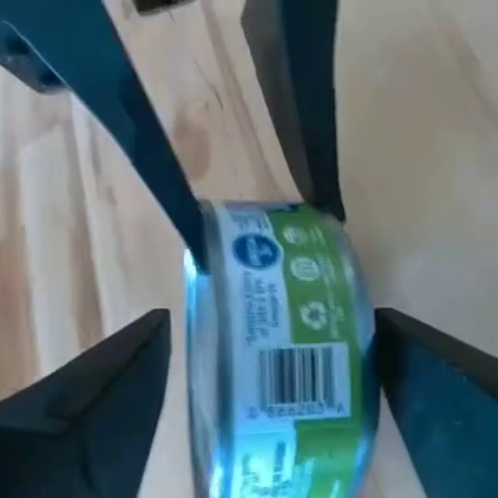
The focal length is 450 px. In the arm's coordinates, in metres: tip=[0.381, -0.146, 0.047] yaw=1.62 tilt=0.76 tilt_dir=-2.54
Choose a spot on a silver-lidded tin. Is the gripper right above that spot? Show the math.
Silver-lidded tin: at (284, 388)
Spot straight below the gripper: (278, 331)
Gap right in the image ≈ 0.006 m
Gap up in the image ≈ -0.012 m
Image right, in the arm's axes = (cos(yaw), sin(yaw)) = (cos(1.62), sin(1.62)) = (-0.049, 0.999)
Image up, in the arm's axes = (-sin(yaw), cos(yaw)) = (-0.999, -0.049)
Move = gap right × image right + gap up × image up = 0.006 × (-0.049, 0.999) + (-0.012) × (-0.999, -0.049) = (0.012, 0.007) m
Target = tip + move = (0.381, -0.146) + (0.012, 0.007) = (0.393, -0.139) m
Length of the move = √(0.012² + 0.007²) = 0.014 m
Lined up (within 0.02 m)? 0.014 < 0.02, so yes
